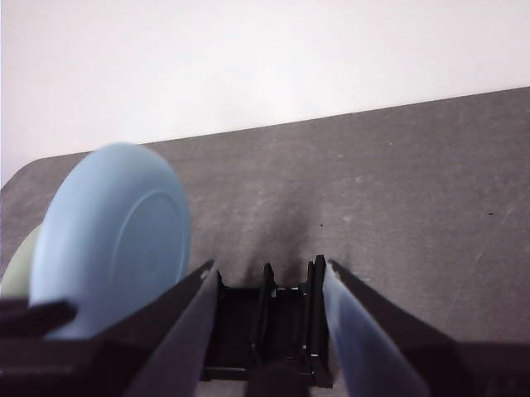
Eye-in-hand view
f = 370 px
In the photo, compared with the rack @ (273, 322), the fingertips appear higher.
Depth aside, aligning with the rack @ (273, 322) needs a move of 3 millimeters right and 241 millimeters down.
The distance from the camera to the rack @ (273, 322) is 465 millimeters.
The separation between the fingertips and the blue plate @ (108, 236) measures 192 millimeters.
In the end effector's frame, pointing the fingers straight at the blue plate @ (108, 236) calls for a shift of 122 millimeters left and 56 millimeters down.
